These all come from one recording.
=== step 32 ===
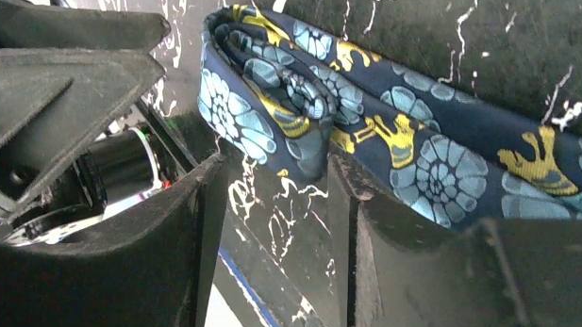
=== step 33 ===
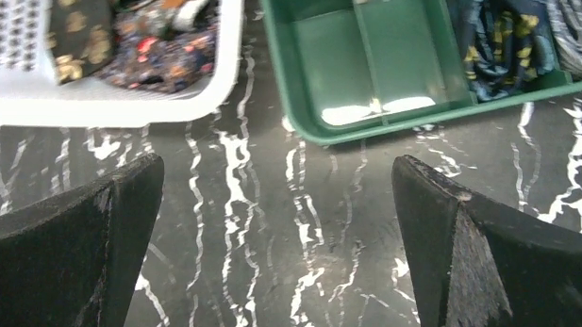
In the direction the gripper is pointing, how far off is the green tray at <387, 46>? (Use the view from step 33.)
about 19 centimetres
